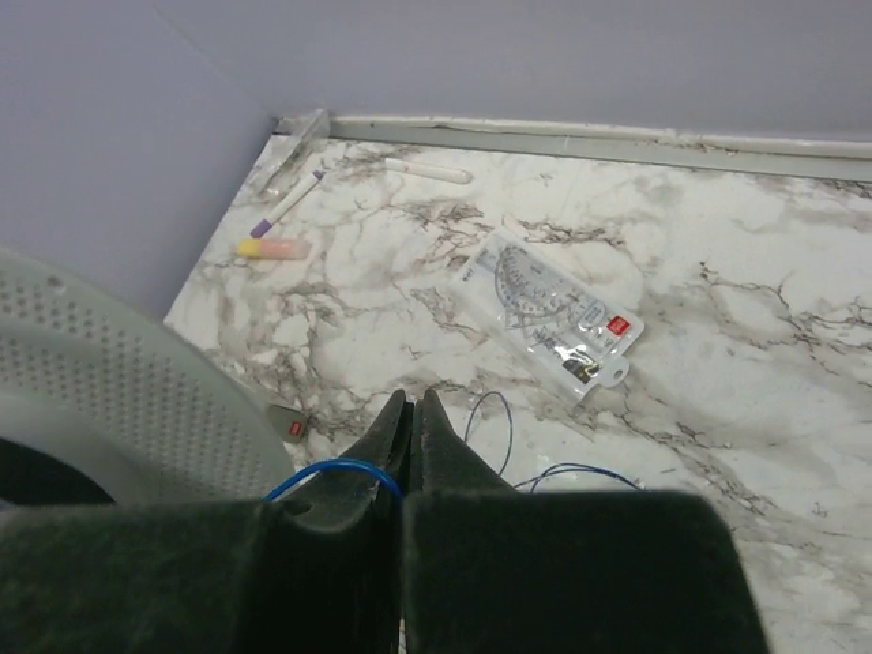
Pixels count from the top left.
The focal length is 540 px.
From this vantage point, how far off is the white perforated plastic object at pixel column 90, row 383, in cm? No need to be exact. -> It's roughly 15 centimeters from the lens.
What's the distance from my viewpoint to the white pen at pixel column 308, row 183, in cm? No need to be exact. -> It's roughly 68 centimeters from the lens.
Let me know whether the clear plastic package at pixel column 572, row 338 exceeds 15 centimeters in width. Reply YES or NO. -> NO
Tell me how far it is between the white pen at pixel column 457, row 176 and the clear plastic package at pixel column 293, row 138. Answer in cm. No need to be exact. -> Roughly 30 centimeters in a straight line.
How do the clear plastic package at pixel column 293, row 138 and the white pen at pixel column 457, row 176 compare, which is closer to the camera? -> Should be the white pen.
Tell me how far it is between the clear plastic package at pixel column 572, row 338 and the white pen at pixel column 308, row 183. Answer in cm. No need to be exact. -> About 43 centimeters, straight-line.
